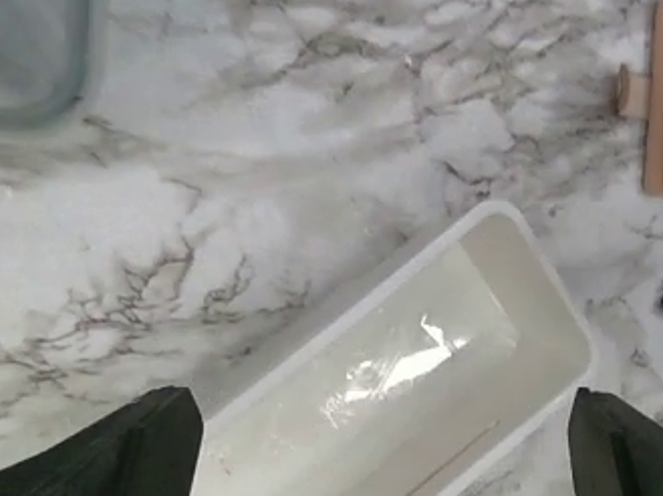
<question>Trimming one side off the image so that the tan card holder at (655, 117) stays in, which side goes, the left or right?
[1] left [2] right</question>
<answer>[1] left</answer>
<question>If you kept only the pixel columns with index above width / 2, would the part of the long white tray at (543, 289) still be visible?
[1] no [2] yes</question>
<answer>[2] yes</answer>
